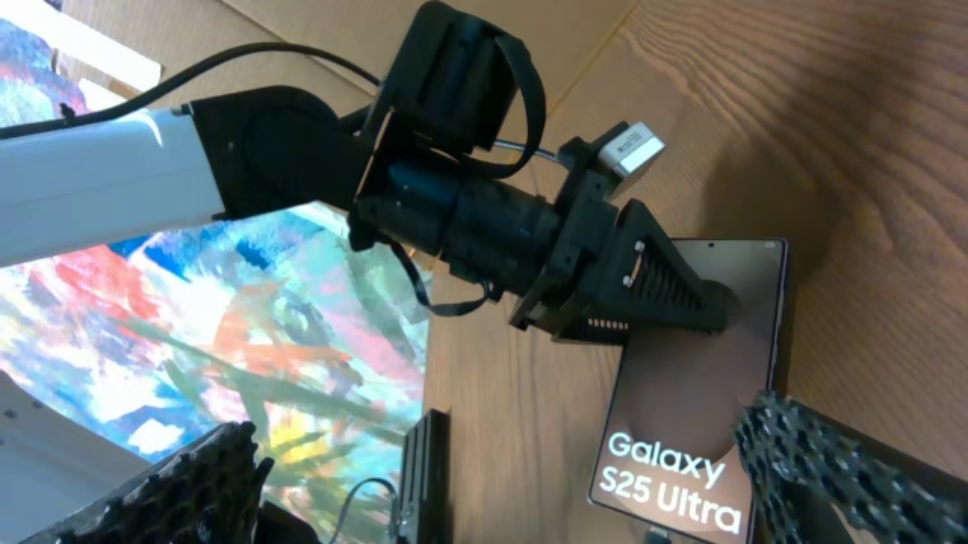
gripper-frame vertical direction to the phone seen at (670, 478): down
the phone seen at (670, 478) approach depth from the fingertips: 10.2 centimetres
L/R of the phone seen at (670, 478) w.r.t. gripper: right
